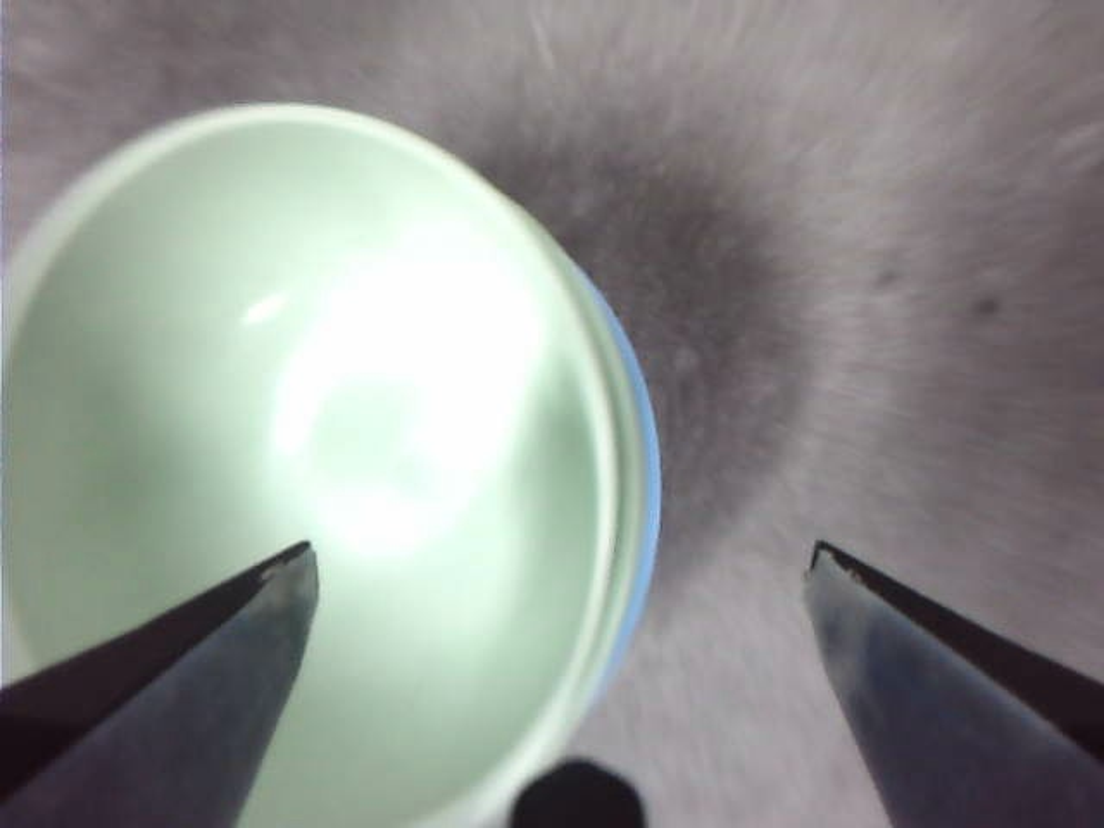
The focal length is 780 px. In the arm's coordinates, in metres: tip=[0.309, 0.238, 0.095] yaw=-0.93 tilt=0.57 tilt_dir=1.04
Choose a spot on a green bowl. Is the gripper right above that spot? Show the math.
Green bowl: pixel (288, 328)
Where the gripper would land: (600, 555)
Error right in the picture ≈ -0.085 m
Error up in the picture ≈ 0.057 m
Picture right, in the arm's axes = (cos(yaw), sin(yaw)) = (cos(-0.93), sin(-0.93)) = (0.598, -0.802)
Picture up, in the arm's axes = (-sin(yaw), cos(yaw)) = (0.802, 0.598)
Move = error right × picture right + error up × picture up = -0.085 × (0.598, -0.802) + 0.057 × (0.802, 0.598) = (-0.005, 0.102) m
New position = tip + move = (0.309, 0.238) + (-0.005, 0.102) = (0.304, 0.340) m
Distance to move = √((-0.005)² + 0.102²) = 0.102 m
Lined up (within 0.02 m)? 0.102 ≥ 0.02, so no
